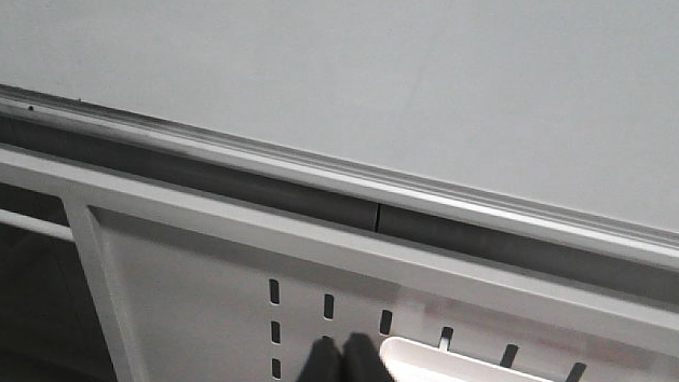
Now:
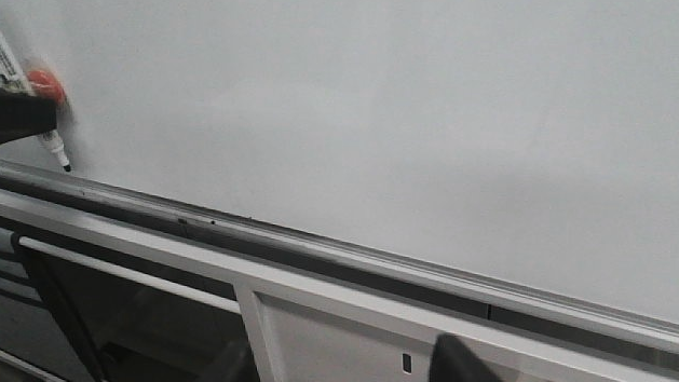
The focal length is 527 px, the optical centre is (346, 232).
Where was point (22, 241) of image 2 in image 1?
out of view
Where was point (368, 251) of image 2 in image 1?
[229, 141]
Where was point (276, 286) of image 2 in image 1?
[116, 196]
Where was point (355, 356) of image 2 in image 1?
[216, 289]
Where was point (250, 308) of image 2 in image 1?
[85, 230]
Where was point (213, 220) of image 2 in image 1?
[31, 105]
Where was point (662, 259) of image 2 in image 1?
[551, 129]
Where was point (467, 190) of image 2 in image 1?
[345, 47]
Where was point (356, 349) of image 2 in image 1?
[217, 279]
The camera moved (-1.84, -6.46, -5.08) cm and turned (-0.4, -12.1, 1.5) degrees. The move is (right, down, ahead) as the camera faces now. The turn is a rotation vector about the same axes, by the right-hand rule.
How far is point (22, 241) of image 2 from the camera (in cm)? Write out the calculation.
Match in image 1: out of view, so can't triangulate
Depth by eye ≈ 57.0 cm
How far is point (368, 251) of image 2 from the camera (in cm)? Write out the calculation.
Match in image 1: (229, 141)
Lens distortion: small
Corrected for the turn = (229, 141) rotated by (0.4, 12.1, -1.5) degrees = (340, 141)
Parallax in y = 141 - 251 = -110 px
Pixels from centre = 141 - 232 = -91 px
Depth = (focal length × move down - pixels from centre × move ahead) / parallax = (527 × (-6.46) - (-91) × (-5.08)) / (-110) = (-3404.42 - 462.28) / (-110) = -3866.7 / (-110) = 35.2 cm
